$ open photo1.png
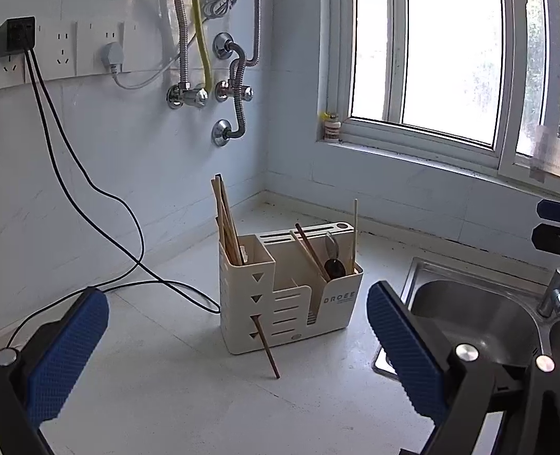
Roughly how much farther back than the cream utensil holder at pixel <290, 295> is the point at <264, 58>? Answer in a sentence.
Subtracting the depth of the cream utensil holder at pixel <290, 295> from that of the point at <264, 58> gives 0.338 meters.
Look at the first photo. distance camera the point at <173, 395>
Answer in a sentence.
Along the camera's viewing axis, the point at <173, 395> is 0.381 meters out.
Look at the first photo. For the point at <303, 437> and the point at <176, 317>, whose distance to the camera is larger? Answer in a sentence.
From the camera's viewpoint, the farther of the point at <303, 437> and the point at <176, 317> is the point at <176, 317>.
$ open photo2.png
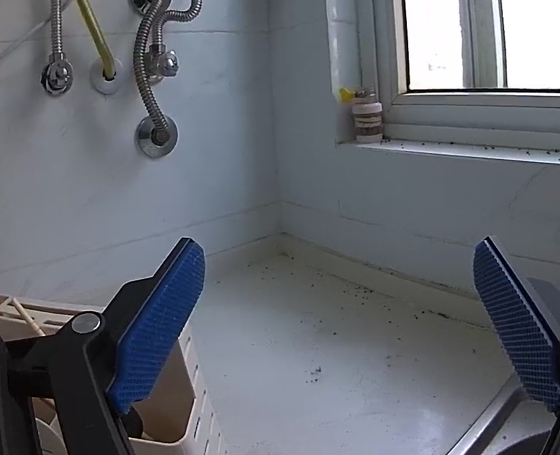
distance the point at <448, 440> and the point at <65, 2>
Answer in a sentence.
The real-world distance between the point at <448, 440> and the point at <65, 2> is approximately 0.654 meters.
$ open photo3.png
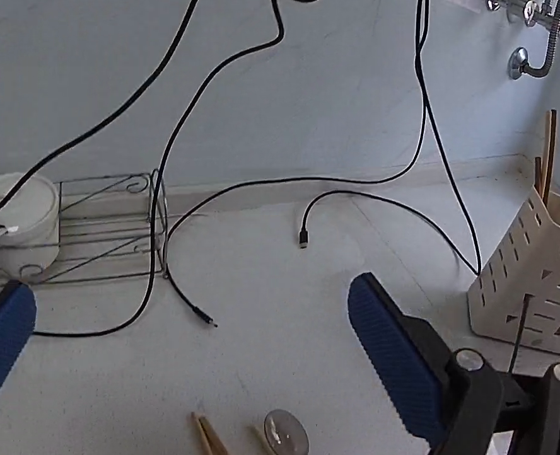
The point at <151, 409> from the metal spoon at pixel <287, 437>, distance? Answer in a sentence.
Measured in 3D, the distance from the point at <151, 409> to the metal spoon at pixel <287, 437> is 0.115 meters.
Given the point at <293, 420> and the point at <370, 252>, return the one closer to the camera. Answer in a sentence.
From the camera's viewpoint, the closer of the point at <293, 420> and the point at <370, 252> is the point at <293, 420>.
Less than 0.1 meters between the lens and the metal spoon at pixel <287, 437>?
No
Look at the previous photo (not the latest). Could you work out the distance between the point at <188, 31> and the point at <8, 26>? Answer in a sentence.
The point at <8, 26> lies at a distance from the point at <188, 31> of about 0.281 meters.
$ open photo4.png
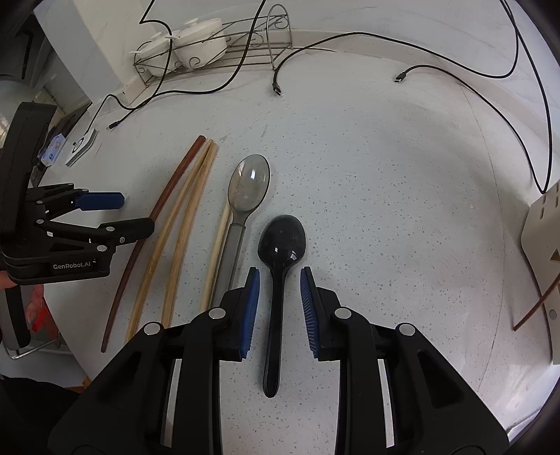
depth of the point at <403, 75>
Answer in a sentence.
The distance between the lens and the point at <403, 75> is 0.206 meters.
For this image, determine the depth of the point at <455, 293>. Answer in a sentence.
Looking through the camera, the point at <455, 293> is about 0.110 meters away.
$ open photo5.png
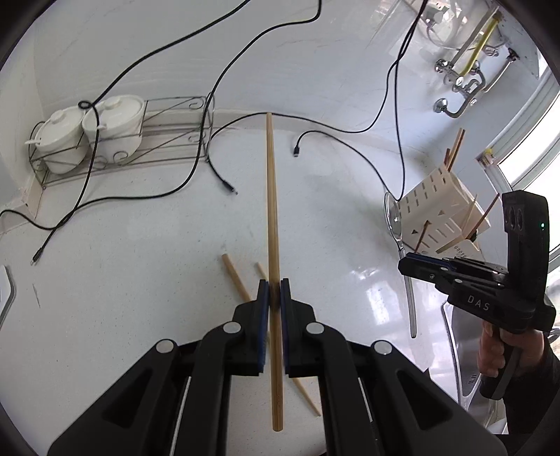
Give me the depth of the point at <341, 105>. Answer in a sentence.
In camera coordinates, the point at <341, 105> has a depth of 0.411 meters.
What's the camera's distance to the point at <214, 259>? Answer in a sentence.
The picture puts the point at <214, 259> at a depth of 0.253 meters.
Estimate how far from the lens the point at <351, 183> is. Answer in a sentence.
The picture puts the point at <351, 183> at a depth of 0.420 meters.
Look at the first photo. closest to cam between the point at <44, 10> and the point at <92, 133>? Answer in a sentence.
Between the point at <92, 133> and the point at <44, 10>, the nearer to the camera turns out to be the point at <44, 10>.
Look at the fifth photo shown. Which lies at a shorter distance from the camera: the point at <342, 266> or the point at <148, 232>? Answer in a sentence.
Of the point at <342, 266> and the point at <148, 232>, the shallower in depth is the point at <148, 232>.
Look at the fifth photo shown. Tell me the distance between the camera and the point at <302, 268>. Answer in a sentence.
The distance from the camera to the point at <302, 268> is 0.289 meters.
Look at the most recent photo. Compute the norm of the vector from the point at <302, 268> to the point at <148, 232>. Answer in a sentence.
Measured in 3D, the distance from the point at <302, 268> to the point at <148, 232> is 0.209 meters.
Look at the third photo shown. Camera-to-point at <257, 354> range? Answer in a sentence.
The camera is separated from the point at <257, 354> by 0.354 meters.
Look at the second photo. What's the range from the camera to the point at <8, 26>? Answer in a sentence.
The picture puts the point at <8, 26> at a depth of 0.394 meters.
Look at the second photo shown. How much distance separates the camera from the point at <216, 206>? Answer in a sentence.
The depth of the point at <216, 206> is 0.663 meters.
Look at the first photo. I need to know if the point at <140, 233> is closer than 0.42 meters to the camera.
No
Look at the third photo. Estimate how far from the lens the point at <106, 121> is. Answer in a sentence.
Looking through the camera, the point at <106, 121> is about 0.354 meters away.
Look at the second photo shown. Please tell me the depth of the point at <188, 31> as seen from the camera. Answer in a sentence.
In camera coordinates, the point at <188, 31> has a depth of 0.554 meters.
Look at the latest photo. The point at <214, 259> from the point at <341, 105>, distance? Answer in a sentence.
The point at <214, 259> and the point at <341, 105> are 0.424 meters apart.
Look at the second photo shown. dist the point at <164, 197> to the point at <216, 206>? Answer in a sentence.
The actual distance between the point at <164, 197> and the point at <216, 206> is close to 0.093 meters.
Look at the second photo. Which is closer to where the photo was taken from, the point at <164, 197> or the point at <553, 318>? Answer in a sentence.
Weighing the point at <164, 197> against the point at <553, 318> for camera distance, the nearer is the point at <553, 318>.
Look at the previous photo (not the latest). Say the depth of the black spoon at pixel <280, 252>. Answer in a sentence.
The distance from the camera to the black spoon at pixel <280, 252> is 0.140 meters.
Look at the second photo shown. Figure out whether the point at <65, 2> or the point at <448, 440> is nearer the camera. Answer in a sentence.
Comparing the point at <448, 440> with the point at <65, 2>, the nearer to the camera is the point at <448, 440>.
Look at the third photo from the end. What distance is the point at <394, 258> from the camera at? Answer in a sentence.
The estimated depth of the point at <394, 258> from the camera is 0.498 meters.
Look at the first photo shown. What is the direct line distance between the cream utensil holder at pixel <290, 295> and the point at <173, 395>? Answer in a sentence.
The cream utensil holder at pixel <290, 295> and the point at <173, 395> are 0.218 meters apart.
